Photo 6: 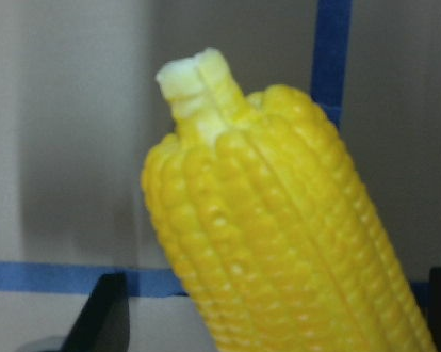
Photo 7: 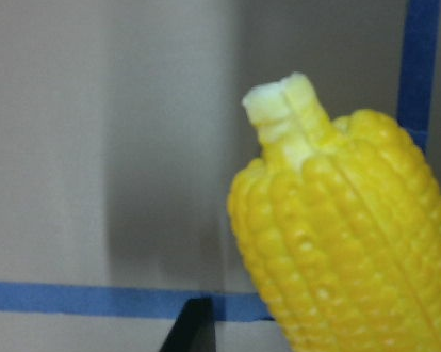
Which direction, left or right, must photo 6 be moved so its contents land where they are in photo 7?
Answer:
Right
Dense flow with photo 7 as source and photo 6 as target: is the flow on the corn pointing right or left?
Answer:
Left
